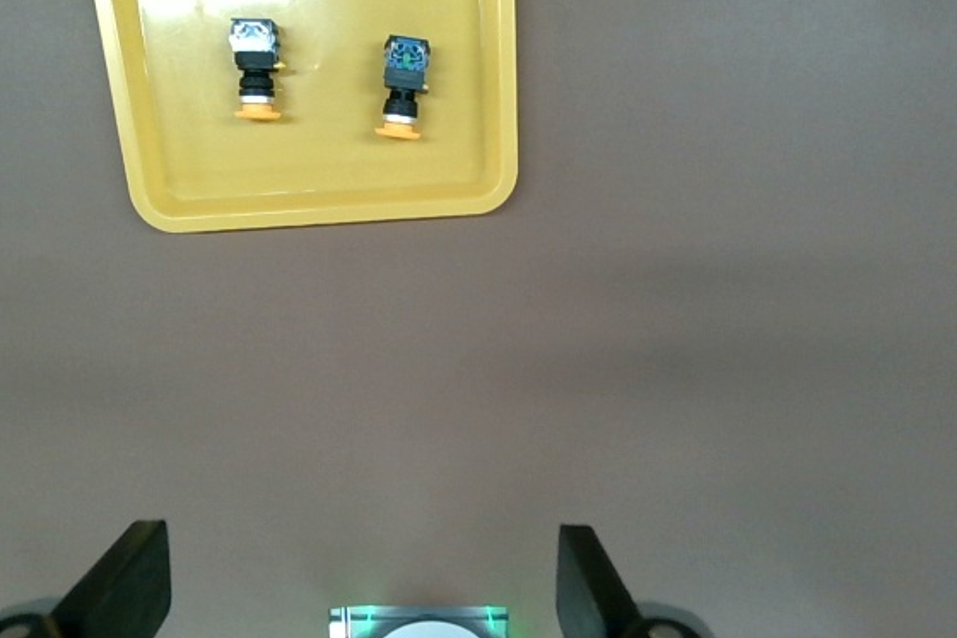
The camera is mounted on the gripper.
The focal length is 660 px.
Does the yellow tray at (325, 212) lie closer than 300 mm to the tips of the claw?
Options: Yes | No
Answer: No
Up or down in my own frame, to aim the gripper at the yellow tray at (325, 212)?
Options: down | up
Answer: up
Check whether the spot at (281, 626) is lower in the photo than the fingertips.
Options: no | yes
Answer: yes
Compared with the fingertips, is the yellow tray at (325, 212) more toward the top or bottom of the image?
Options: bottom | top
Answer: top
